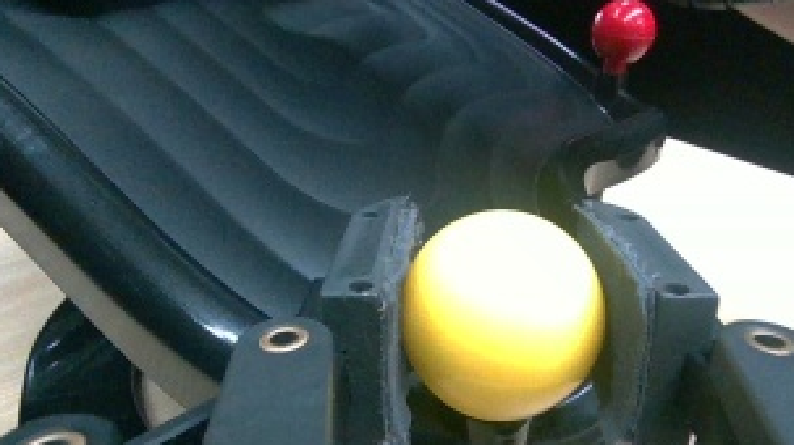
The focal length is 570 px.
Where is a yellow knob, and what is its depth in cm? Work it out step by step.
Pixel: (504, 312)
Opposite edges: (415, 254), (576, 388)
Size in the image = √((576 - 415)² + (388 - 254)²) = 209 px
Real size ≈ 3.2 cm
Depth = focal length · real size / size in the image = 570 · 3.2 / 209 = 8.7 cm
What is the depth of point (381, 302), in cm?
7.5
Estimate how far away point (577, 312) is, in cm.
8.3
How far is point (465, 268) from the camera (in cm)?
8.4
